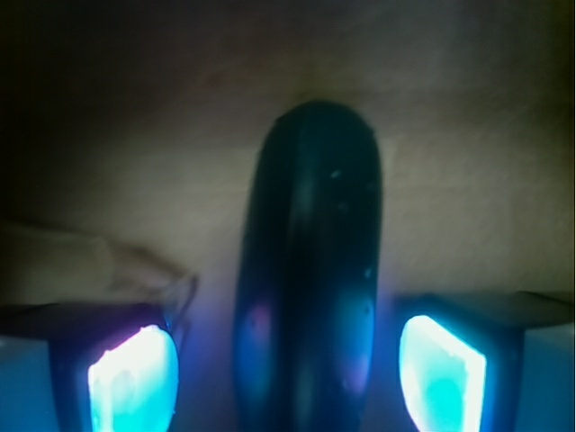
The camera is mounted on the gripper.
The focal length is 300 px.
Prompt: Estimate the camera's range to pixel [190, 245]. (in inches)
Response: roughly 3.2 inches

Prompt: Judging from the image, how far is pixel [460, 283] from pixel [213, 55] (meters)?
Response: roughly 0.096 meters

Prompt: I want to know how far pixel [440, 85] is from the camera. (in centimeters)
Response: roughly 8.3 centimeters

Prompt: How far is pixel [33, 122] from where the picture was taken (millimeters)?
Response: roughly 86 millimeters

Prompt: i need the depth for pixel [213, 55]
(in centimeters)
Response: roughly 8.6 centimeters

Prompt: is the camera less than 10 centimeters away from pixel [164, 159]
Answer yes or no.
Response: yes

